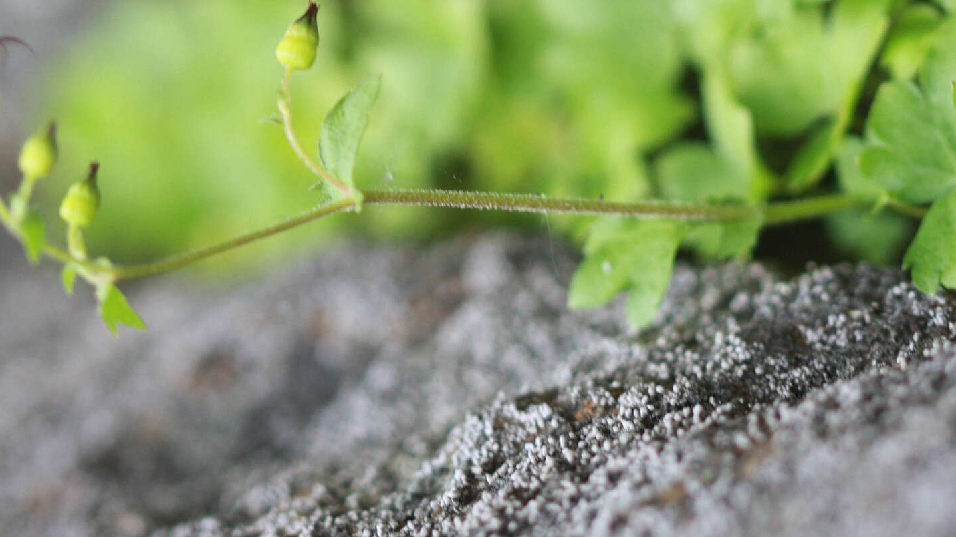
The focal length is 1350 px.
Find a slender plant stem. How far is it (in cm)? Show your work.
Pixel: (426, 198)
Edges: (2, 219), (920, 212)
Span in the image = √((920 - 2)² + (219 - 212)²) = 918 px
Physical span ≈ 8.7 cm
Depth = focal length × physical span / span in the image = 1350 × 8.7 / 918 = 12.8 cm
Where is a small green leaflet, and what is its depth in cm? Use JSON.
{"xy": [936, 177], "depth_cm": 13.5}
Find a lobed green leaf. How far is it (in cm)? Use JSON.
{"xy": [346, 131], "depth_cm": 12.3}
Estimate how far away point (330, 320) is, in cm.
18.4
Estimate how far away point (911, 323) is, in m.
0.130
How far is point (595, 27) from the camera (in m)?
0.181
